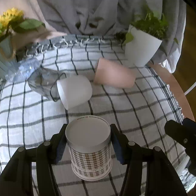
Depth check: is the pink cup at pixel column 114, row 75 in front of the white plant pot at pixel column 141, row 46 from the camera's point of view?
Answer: Yes.
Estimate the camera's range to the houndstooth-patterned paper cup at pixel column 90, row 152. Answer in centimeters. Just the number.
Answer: 8
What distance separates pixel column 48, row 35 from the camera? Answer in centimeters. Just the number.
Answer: 33
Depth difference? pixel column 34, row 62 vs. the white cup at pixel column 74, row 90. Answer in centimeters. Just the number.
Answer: 4
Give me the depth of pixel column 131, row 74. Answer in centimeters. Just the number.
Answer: 23
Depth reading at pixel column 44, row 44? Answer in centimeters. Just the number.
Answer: 32
